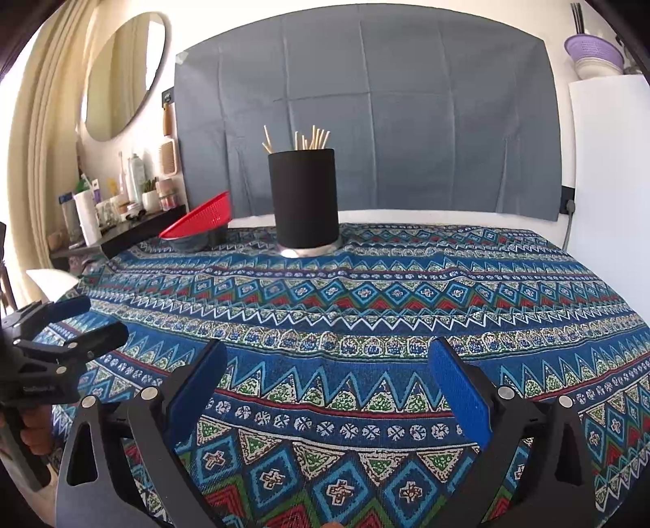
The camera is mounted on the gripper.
**how far is pixel [418, 81] from pixel [243, 429] in real life
(in centimetres) Roughly is fine.**
71 cm

**Which is the far one, pixel [281, 306] or pixel [243, 429]?**
Pixel [281, 306]

**Estimate depth: pixel [308, 126]. (in centimetres) Roughly is fine.**
55 cm

